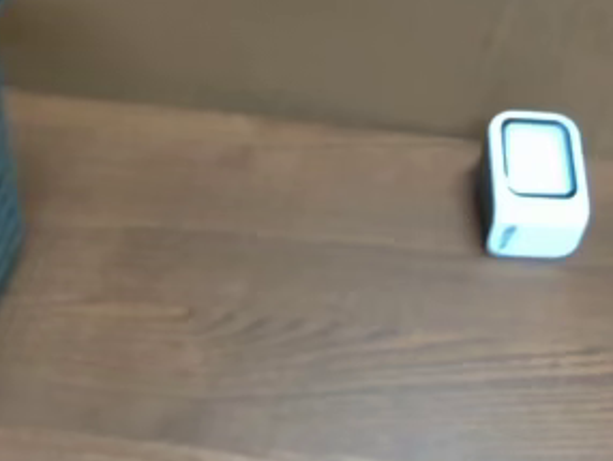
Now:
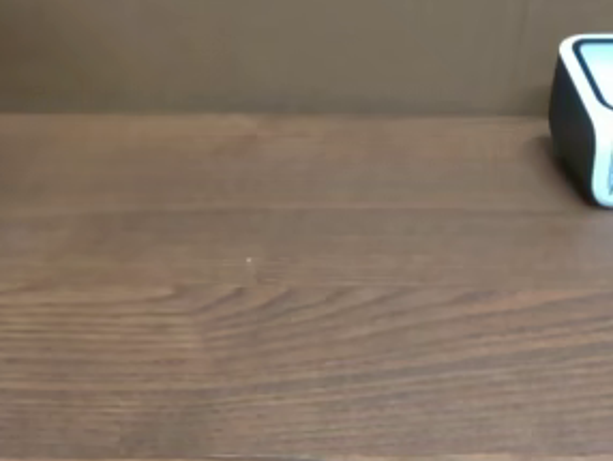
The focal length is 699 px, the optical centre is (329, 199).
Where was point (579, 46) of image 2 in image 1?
[506, 124]
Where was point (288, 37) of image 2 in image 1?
[284, 62]
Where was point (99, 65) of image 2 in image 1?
[129, 63]
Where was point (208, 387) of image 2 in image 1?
[206, 394]
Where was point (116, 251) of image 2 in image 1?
[147, 270]
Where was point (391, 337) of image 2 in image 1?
[321, 365]
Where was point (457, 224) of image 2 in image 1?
[386, 262]
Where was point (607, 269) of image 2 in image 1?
[478, 317]
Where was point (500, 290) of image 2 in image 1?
[401, 330]
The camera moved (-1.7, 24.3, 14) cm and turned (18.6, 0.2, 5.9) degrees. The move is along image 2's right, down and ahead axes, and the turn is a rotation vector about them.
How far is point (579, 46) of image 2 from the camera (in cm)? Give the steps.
Match in image 1: (506, 124)
Lens distortion: small
Without the rotation = (506, 124) rotated by (-18.6, -0.2, -5.9) degrees = (509, 335)
Disparity in y = 335 - 46 = 289 px
Pixels from centre = 335 - 199 = 136 px
Depth = (focal length * move down - pixels from centre * move ahead) / disparity = (699 * 24.3 - 136 * 14) / 289 = (16985.7 - 1904) / 289 = 15081.7 / 289 = 52.2 cm
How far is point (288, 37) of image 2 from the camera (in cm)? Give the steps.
Match in image 1: (284, 62)
Lens distortion: small
Without the rotation = (284, 62) rotated by (-18.6, -0.2, -5.9) degrees = (280, 296)
Disparity in y = 296 - 37 = 259 px
Pixels from centre = 296 - 199 = 97 px
Depth = (focal length * move down - pixels from centre * move ahead) / disparity = (699 * 24.3 - 97 * 14) / 259 = (16985.7 - 1358) / 259 = 15627.7 / 259 = 60.3 cm
